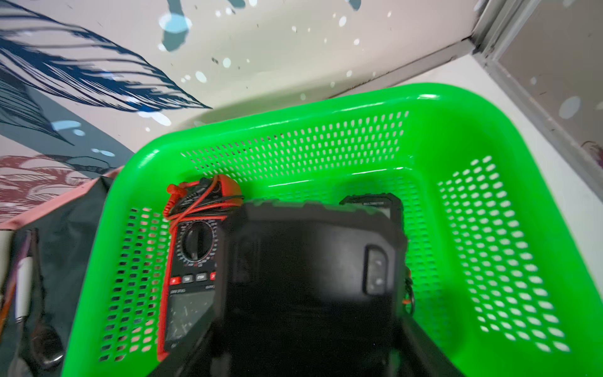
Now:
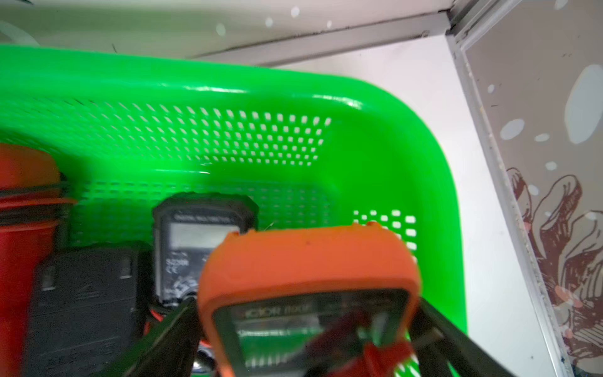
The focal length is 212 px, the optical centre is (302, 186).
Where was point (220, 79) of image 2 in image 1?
[326, 108]
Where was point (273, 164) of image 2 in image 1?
[353, 164]
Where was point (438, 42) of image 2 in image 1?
[466, 60]
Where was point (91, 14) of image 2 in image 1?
[237, 105]
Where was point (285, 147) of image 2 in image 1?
[361, 147]
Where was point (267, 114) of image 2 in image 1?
[351, 123]
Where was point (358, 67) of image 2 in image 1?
hidden
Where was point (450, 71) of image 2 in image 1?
[483, 77]
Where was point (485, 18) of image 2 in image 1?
[506, 32]
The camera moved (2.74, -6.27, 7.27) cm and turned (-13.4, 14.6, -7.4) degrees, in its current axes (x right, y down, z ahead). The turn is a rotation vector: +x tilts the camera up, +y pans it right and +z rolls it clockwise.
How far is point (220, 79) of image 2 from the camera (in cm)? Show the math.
Same point in image 1: (326, 108)
Lens distortion: small, but non-square pixels can throw off triangulation
Depth ≈ 10.8 cm
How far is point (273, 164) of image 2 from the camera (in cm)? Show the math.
Same point in image 1: (353, 164)
Lens distortion: small
Without the rotation = (353, 164) rotated by (13.4, -14.6, 7.4) degrees = (305, 117)
Disparity in y = 117 - 164 = -47 px
Pixels from centre = 117 - 186 = -69 px
Depth = (focal length · move down - pixels from centre · move ahead) / disparity = (212 · (-6.27) - (-69) · 7.27) / (-47) = (-1329.24 - (-501.63)) / (-47) = -827.61 / (-47) = 17.6 cm
